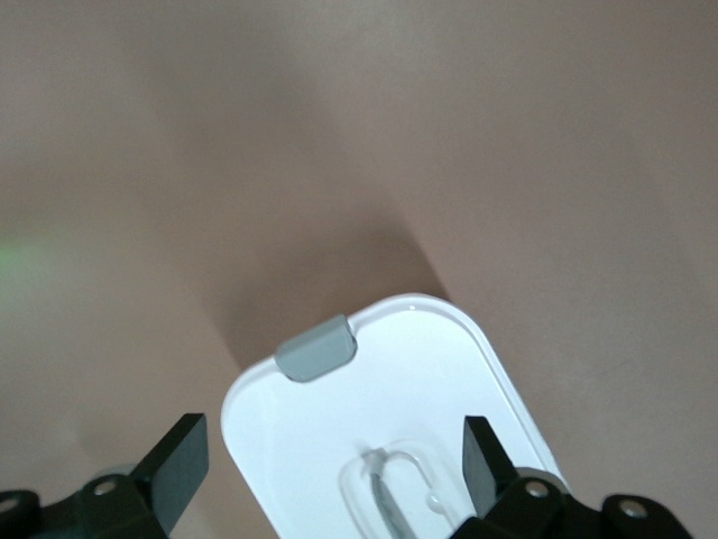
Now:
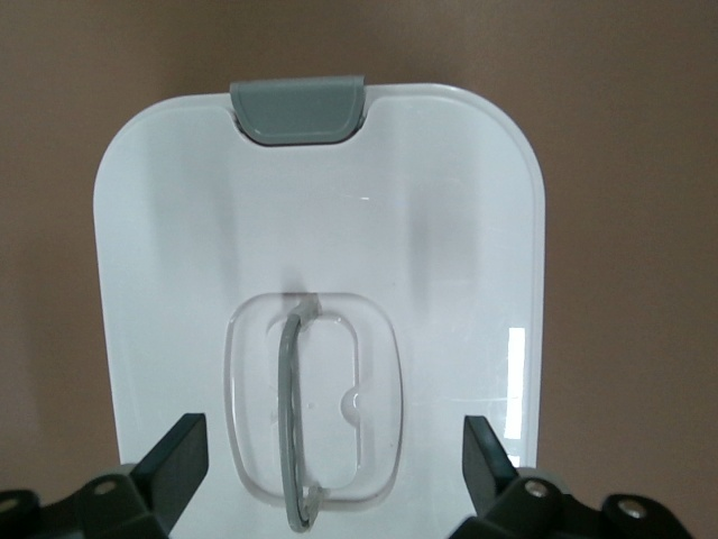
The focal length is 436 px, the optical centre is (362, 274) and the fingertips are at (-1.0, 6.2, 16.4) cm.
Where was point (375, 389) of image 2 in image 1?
[443, 485]
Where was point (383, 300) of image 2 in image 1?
[420, 435]
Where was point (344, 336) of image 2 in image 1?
[408, 464]
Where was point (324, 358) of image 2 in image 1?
[403, 481]
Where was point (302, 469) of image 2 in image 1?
out of view
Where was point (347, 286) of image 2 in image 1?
[395, 437]
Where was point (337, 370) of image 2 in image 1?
[414, 485]
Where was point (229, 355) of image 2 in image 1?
[347, 502]
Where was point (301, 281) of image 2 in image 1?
[367, 444]
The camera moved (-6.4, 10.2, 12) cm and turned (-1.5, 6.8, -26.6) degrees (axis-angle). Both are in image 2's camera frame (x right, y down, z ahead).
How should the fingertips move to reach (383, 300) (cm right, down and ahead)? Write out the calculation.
In image 1: (420, 435)
Lens distortion: small
Without the rotation = (420, 435) rotated by (1.5, -6.8, 26.6) degrees = (295, 420)
Shift in y = 420 − 300 = 120 px
Pixels from centre = 420 − 274 = 146 px
Depth = (focal length × move down − pixels from centre × move ahead) / shift = (436 × 10.2 − 146 × 12) / 120 = (4447.2 − 1752) / 120 = 2695.2 / 120 = 22.5 cm
Right of the camera = (x − centre x) × depth / focal length = (383 − 362) × 22.5 / 436 = 1.1 cm
Down from the camera = (y − centre y) × depth / focal length = (300 − 274) × 22.5 / 436 = 1.3 cm
From the fingertips = (right, down, depth) − fingertips = (1.1, 1.3, 22.5) − (-1.0, 6.2, 16.4) = (2.1, -4.9, 6.1) cm
Between the fingers? no
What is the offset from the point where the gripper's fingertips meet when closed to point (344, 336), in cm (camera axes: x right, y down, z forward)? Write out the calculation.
In image 1: (408, 464)
Lens distortion: small
Without the rotation = (408, 464) rotated by (1.5, -6.8, 26.6) degrees = (271, 441)
Shift in y = 441 − 336 = 105 px
Pixels from centre = 441 − 274 = 167 px
Depth = (focal length × move down − pixels from centre × move ahead) / shift = (436 × 10.2 − 167 × 12) / 105 = (4447.2 − 2004) / 105 = 2443.2 / 105 = 23.3 cm
Right of the camera = (x − centre x) × depth / focal length = (344 − 362) × 23.3 / 436 = -1.0 cm
Down from the camera = (y − centre y) × depth / focal length = (336 − 274) × 23.3 / 436 = 3.3 cm
From the fingertips = (right, down, depth) − fingertips = (-1.0, 3.3, 23.3) − (-1.0, 6.2, 16.4) = (0.0, -2.9, 6.9) cm
Between the fingers? no
